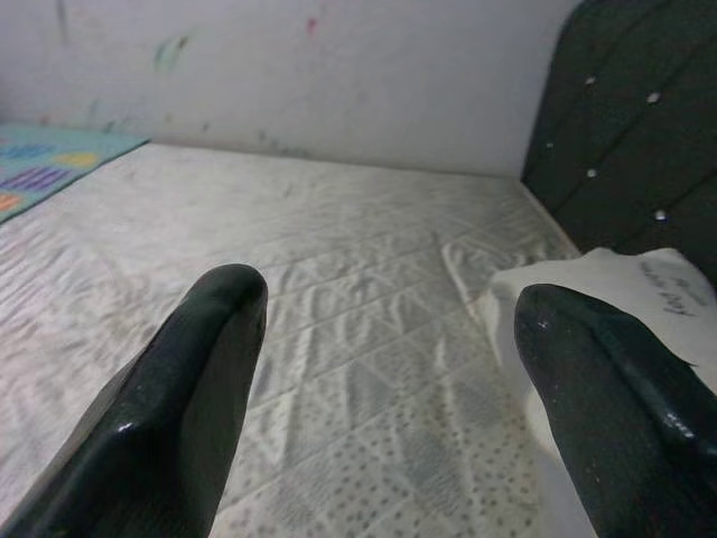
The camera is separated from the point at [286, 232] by 962 millimeters.
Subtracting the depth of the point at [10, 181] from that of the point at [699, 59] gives -339 millimeters.
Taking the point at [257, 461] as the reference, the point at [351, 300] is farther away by 279 millimeters.
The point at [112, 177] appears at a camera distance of 1137 millimeters.
